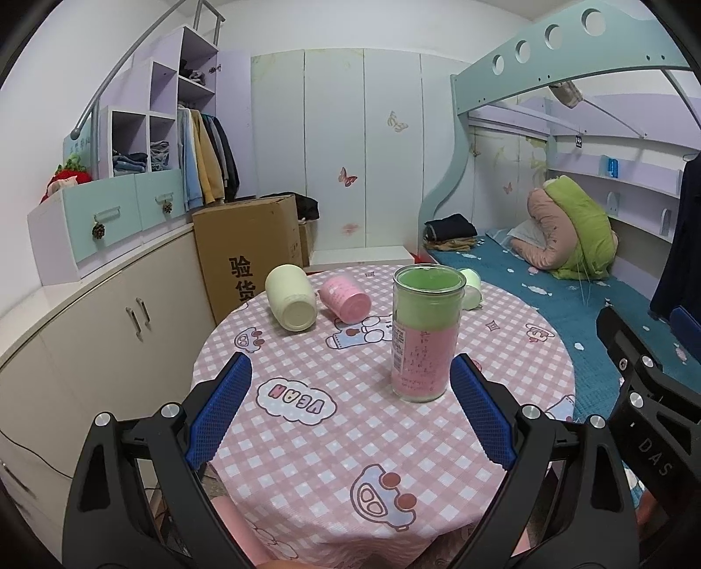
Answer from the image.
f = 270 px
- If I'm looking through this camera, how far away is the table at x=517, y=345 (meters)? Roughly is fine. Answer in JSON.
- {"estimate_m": 0.3}
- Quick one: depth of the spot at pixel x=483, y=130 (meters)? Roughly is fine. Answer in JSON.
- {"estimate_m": 1.6}
